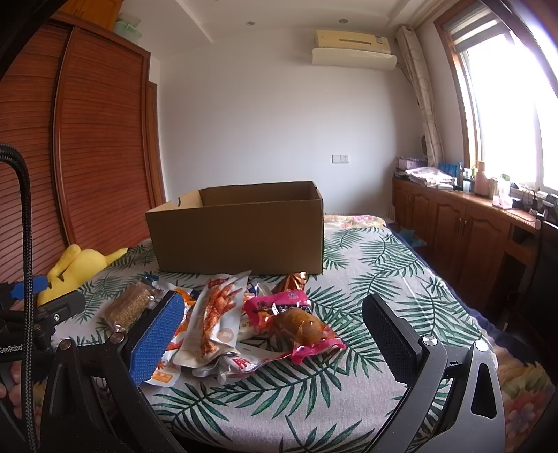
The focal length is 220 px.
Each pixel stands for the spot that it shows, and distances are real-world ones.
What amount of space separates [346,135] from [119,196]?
6.543 feet

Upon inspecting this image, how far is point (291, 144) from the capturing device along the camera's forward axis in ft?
6.536

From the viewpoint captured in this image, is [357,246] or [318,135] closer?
[357,246]

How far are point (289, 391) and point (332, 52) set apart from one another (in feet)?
7.481

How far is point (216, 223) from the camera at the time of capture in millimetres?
320

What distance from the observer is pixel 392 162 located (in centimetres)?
193.5

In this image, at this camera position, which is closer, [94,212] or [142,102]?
[94,212]

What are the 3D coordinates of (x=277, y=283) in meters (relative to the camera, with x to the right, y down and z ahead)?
(0.007, 0.080, 0.323)

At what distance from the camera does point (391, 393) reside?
0.405 ft

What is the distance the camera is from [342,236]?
482mm

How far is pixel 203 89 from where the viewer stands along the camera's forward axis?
184.2 cm

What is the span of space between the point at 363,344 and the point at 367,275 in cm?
14.7

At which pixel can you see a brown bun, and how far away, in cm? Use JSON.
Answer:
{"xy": [296, 324], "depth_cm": 19.2}

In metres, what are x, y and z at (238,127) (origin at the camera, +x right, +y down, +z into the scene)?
(-0.352, -1.043, 1.969)

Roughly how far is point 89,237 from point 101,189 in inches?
9.91

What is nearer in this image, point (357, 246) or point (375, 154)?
point (357, 246)

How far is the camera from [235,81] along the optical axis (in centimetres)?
180.2

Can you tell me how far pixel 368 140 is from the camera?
1.897 metres
